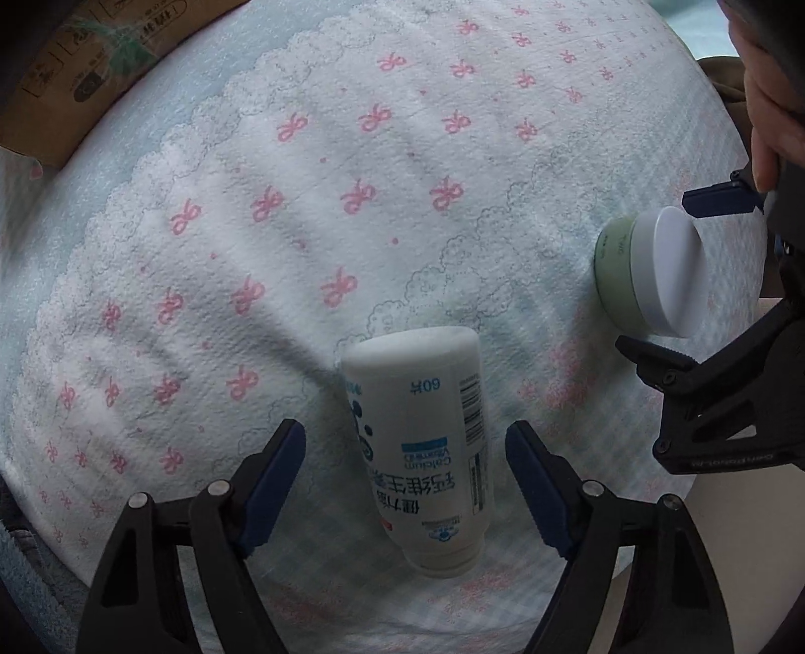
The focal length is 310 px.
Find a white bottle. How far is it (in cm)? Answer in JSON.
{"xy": [418, 453], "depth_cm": 8.7}
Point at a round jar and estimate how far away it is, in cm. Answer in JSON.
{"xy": [649, 272], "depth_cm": 10.2}
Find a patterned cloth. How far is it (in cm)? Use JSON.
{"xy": [302, 227], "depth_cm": 11.2}
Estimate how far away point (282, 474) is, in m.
0.08
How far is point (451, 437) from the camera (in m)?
0.09
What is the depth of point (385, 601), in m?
0.14
